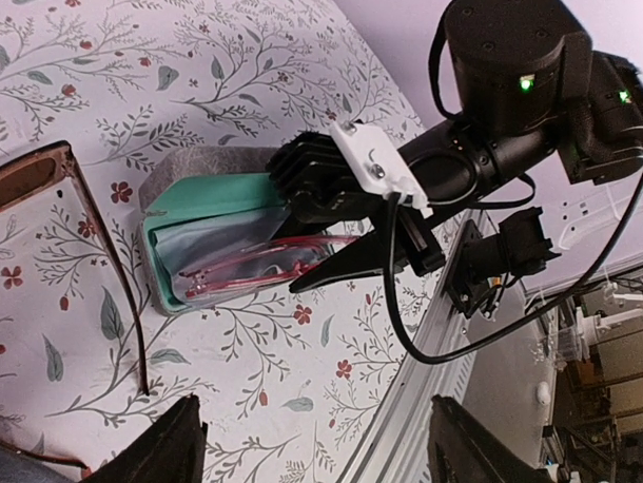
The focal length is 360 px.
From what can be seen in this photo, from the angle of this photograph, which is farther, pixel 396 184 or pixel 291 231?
pixel 291 231

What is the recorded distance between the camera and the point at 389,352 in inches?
13.64

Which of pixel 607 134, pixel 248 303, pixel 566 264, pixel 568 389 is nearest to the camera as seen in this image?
pixel 607 134

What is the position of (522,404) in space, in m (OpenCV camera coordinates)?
(0.374, 0.304, 0.552)

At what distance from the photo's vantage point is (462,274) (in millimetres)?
493

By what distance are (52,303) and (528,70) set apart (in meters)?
0.27

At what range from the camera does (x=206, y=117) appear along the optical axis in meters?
0.29

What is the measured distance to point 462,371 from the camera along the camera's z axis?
1.412 feet

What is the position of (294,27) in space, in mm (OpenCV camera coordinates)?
(-36, -295, 437)

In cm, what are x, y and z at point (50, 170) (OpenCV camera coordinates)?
(-15.7, -4.1, 16.4)

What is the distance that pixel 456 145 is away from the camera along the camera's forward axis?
0.644 feet

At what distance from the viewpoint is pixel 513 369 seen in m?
0.56

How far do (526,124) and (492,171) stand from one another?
0.04 metres

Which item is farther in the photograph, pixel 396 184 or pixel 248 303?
pixel 248 303

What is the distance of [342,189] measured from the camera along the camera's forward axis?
139 mm

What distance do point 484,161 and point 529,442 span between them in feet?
2.08

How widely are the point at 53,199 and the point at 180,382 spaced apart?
0.14 metres

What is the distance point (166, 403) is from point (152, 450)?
150mm

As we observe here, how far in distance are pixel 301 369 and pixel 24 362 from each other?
0.645 feet

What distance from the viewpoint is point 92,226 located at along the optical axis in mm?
195

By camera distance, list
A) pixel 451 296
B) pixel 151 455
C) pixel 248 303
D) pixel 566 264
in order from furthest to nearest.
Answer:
pixel 566 264 > pixel 451 296 > pixel 248 303 > pixel 151 455

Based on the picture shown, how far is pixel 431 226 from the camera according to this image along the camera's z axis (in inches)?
8.36

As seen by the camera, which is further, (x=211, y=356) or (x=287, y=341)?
(x=287, y=341)
